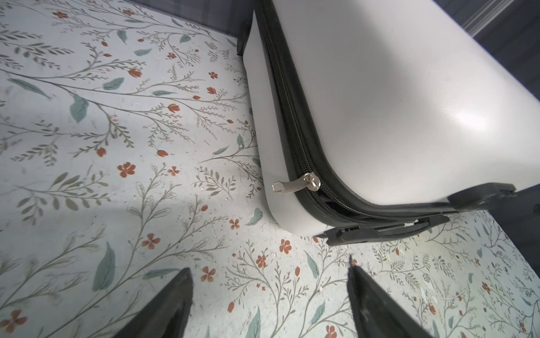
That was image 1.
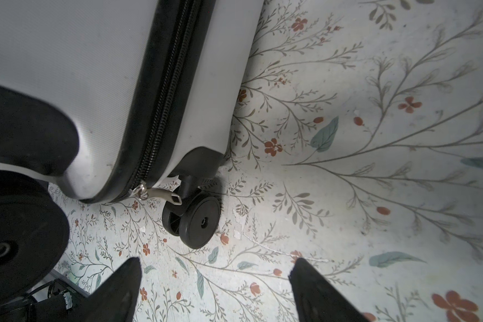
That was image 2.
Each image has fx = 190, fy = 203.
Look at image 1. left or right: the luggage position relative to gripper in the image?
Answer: right
